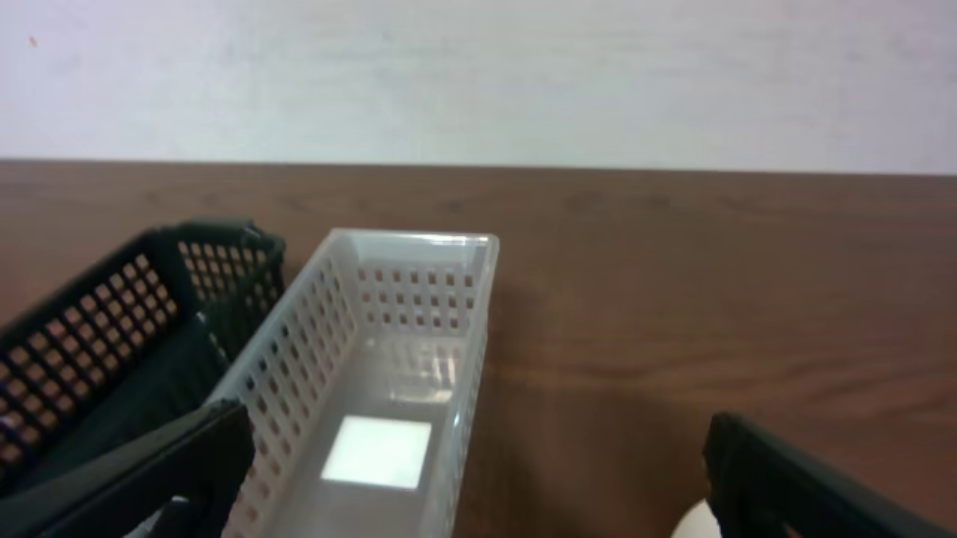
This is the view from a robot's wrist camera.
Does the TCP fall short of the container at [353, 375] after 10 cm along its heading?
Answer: yes
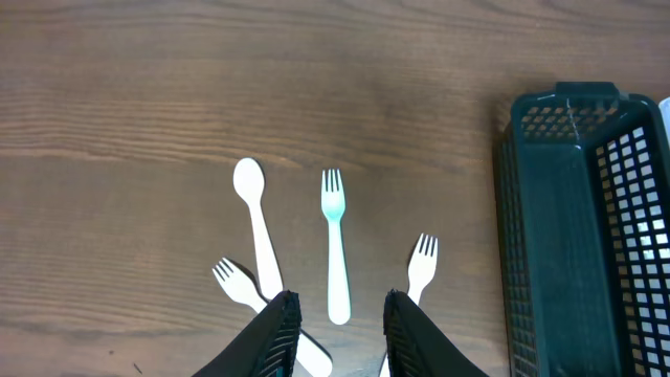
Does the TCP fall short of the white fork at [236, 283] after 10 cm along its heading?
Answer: yes
